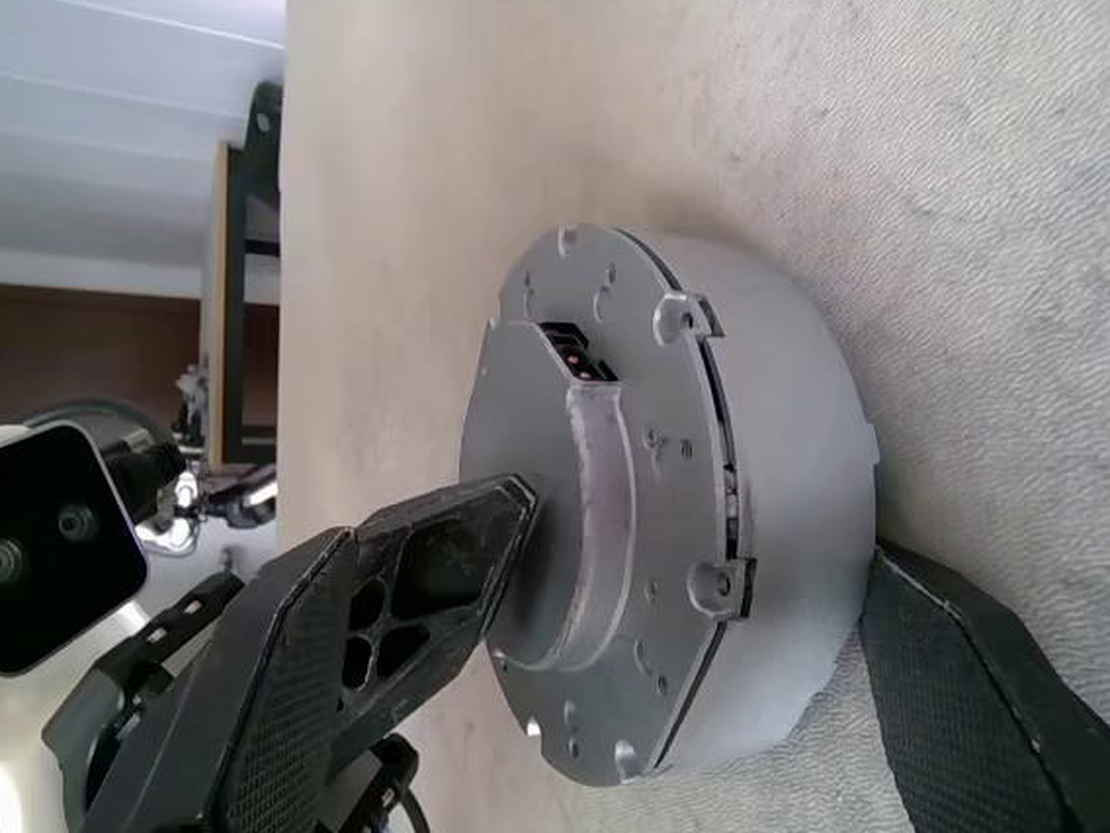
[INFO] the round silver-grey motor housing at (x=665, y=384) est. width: 45 mm
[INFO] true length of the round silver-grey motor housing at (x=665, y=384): 68 mm
